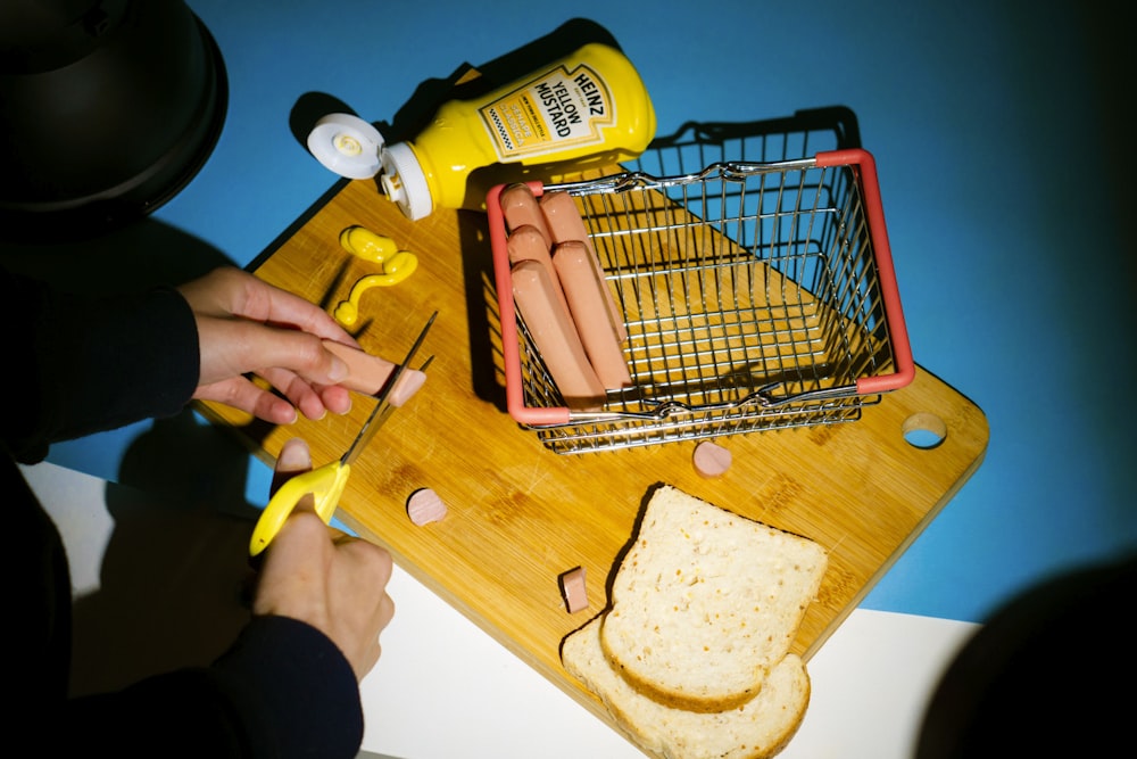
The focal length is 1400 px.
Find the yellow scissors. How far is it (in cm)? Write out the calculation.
Position in the image: (329, 472)
Opposite edges: (254, 554), (436, 311)
Apparent size = √((436 − 254)² + (554 − 311)²) = 304 px
Real size ≈ 14.5 cm
Distance = focal length × real size ÷ apparent size = 1400 × 14.5 ÷ 304 = 66.8 cm
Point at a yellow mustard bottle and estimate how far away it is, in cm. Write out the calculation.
Position in the image: (503, 134)
Opposite edges: (325, 165), (649, 100)
Apparent size = √((649 − 325)² + (165 − 100)²) = 330 px
Real size ≈ 18.5 cm
Distance = focal length × real size ÷ apparent size = 1400 × 18.5 ÷ 330 = 78.5 cm
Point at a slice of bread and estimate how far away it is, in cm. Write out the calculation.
Position in the image: (706, 603)
Opposite edges: (631, 685), (774, 530)
Apparent size = √((774 − 631)² + (685 − 530)²) = 211 px
Real size ≈ 10.8 cm
Distance = focal length × real size ÷ apparent size = 1400 × 10.8 ÷ 211 = 71.7 cm
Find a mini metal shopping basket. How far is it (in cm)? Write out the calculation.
Position in the image: (725, 302)
Opposite edges: (504, 356), (889, 261)
Apparent size = √((889 − 504)² + (356 − 261)²) = 397 px
Real size ≈ 22.1 cm
Distance = focal length × real size ÷ apparent size = 1400 × 22.1 ÷ 397 = 77.9 cm
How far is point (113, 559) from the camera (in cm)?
76.7
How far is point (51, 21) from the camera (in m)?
0.695
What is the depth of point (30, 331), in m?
0.663
